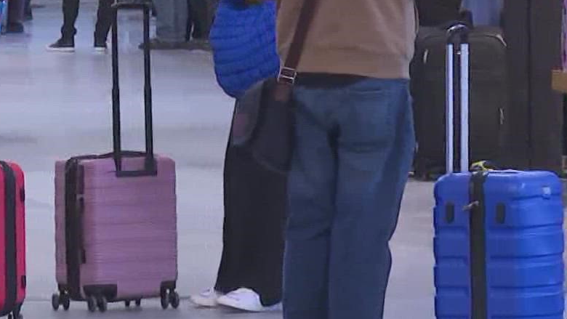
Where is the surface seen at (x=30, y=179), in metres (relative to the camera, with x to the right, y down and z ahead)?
(-1.19, 0.09, 22.89)

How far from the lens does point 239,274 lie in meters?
16.0

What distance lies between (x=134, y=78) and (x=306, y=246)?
2045cm

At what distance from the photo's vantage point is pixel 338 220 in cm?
1271

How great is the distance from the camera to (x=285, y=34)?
12856 millimetres

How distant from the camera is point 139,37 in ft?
135

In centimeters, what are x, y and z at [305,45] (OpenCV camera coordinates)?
(6, -30, 1270)

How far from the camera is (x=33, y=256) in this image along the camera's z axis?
60.9 ft

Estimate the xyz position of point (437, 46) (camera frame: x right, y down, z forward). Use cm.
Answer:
(70, -51, 2219)

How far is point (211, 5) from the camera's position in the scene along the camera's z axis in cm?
1993

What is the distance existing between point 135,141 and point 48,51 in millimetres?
12908

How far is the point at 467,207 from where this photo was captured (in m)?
12.8

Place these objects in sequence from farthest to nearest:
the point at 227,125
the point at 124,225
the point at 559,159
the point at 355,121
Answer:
the point at 227,125, the point at 559,159, the point at 124,225, the point at 355,121

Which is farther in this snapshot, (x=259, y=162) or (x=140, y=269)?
(x=140, y=269)

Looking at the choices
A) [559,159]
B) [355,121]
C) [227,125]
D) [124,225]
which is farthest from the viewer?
[227,125]

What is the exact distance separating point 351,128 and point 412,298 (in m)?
3.83

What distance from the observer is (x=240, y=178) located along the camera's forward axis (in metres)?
15.9

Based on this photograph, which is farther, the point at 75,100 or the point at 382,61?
the point at 75,100

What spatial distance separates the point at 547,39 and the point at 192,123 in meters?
4.97

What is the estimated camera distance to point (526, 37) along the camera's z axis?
912 inches

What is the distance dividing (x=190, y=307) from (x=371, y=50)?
11.8 ft

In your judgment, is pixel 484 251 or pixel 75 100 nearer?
pixel 484 251

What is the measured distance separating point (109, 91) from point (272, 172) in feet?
51.6
